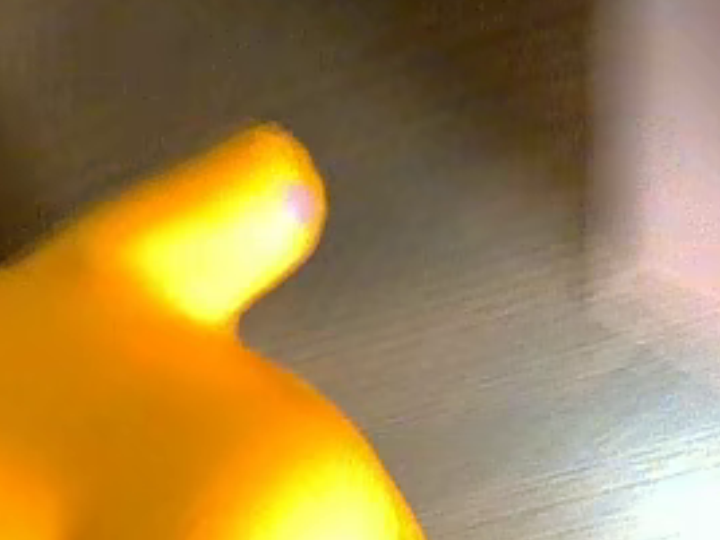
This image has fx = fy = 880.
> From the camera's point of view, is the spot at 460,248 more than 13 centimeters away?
Yep.
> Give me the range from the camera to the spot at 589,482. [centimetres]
Roughly 18.4 centimeters.
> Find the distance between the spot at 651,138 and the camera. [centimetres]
Roughly 16.8 centimeters.
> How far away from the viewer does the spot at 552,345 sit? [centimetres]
Roughly 17.4 centimeters.
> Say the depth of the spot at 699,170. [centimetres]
Roughly 17.1 centimeters.
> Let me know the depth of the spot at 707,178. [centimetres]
Roughly 17.2 centimeters.
